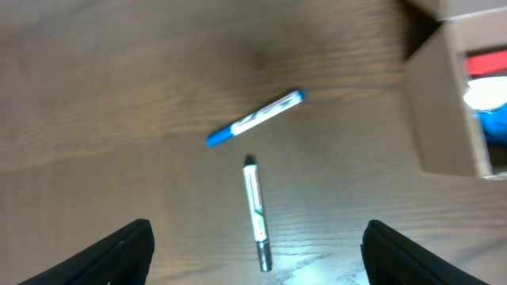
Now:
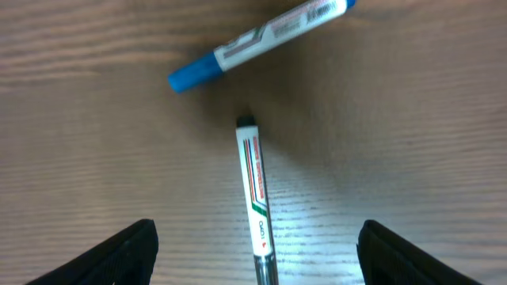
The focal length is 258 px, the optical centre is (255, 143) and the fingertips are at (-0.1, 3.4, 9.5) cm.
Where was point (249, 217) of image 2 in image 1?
[252, 218]
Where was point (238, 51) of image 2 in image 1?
[244, 124]
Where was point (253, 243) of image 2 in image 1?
[255, 234]
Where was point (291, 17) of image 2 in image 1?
[272, 106]
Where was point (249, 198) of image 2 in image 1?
[252, 206]
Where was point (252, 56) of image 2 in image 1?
[250, 127]
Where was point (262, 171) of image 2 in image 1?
[260, 190]
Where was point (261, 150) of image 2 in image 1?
[259, 177]
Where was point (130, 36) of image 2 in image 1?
[183, 117]
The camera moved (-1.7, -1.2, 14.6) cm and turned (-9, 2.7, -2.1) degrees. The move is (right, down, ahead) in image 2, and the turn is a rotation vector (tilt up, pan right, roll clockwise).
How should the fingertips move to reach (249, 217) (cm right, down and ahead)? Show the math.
In image 1: (252, 218)
Lens distortion: small
Without the rotation = (252, 218) rotated by (9, -2.7, 2.1) degrees = (238, 175)
Parallax in y = 175 - 217 = -42 px
Pixels from centre = 175 - 143 = 32 px
Depth = (focal length * move down - pixels from centre * move ahead) / parallax = (258 * (-1.2) - 32 * 14.6) / (-42) = (-309.6 - 467.2) / (-42) = -776.8 / (-42) = 18.5 cm
Right of the camera = (x - centre x) * depth / focal length = (249 - 255) * 18.5 / 258 = -0.4 cm
Down from the camera = (y - centre y) * depth / focal length = (217 - 143) * 18.5 / 258 = 5.3 cm
From the fingertips = (right, down, depth) - fingertips = (-0.4, 5.3, 18.5) - (-0.1, 3.4, 9.5) = (-0.3, 1.9, 9.0) cm
Would the fingertips close on that exact spot? no
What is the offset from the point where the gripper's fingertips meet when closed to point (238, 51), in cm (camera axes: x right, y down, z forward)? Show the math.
In image 1: (244, 124)
Lens distortion: small
Without the rotation = (244, 124) rotated by (9, -2.7, 2.1) degrees = (233, 82)
Parallax in y = 82 - 51 = 31 px
Pixels from centre = 82 - 143 = -61 px
Depth = (focal length * move down - pixels from centre * move ahead) / parallax = (258 * (-1.2) - (-61) * 14.6) / 31 = (-309.6 - (-890.6)) / 31 = 581 / 31 = 18.7 cm
Right of the camera = (x - centre x) * depth / focal length = (238 - 255) * 18.7 / 258 = -1.2 cm
Down from the camera = (y - centre y) * depth / focal length = (51 - 143) * 18.7 / 258 = -6.7 cm
From the fingertips = (right, down, depth) - fingertips = (-1.2, -6.7, 18.7) - (-0.1, 3.4, 9.5) = (-1.1, -10.1, 9.2) cm
Would the fingertips close on that exact spot? no
